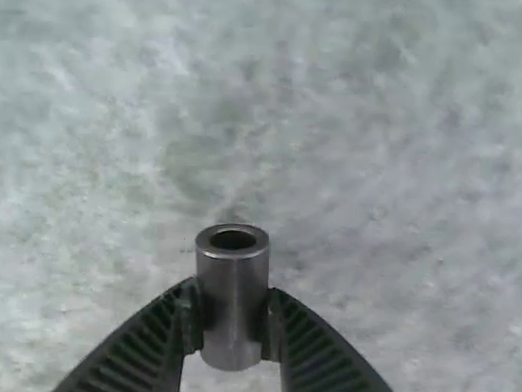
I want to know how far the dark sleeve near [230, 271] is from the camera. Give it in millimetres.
112 mm

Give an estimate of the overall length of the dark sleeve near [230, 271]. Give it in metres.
0.038 m

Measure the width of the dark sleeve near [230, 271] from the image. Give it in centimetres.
1.6 cm

